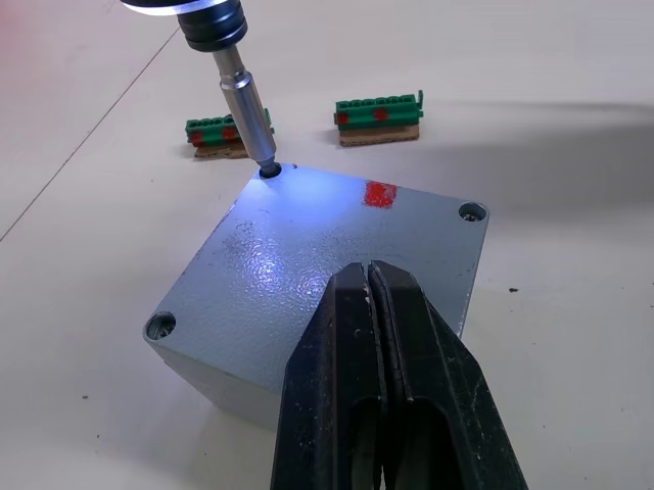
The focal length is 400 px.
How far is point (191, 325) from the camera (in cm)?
10.3
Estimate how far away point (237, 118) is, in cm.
11.7
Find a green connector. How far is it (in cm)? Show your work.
Position in the image: (384, 111)
Opposite edges: (335, 118), (421, 106)
Size in the image = sqrt((421 - 335)^2 + (118 - 106)^2) = 87 px
Physical size ≈ 4.7 cm
Distance from the camera = focal length * physical size / size in the image = 400 * 4.7 / 87 = 21.6 cm
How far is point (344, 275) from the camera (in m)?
0.097
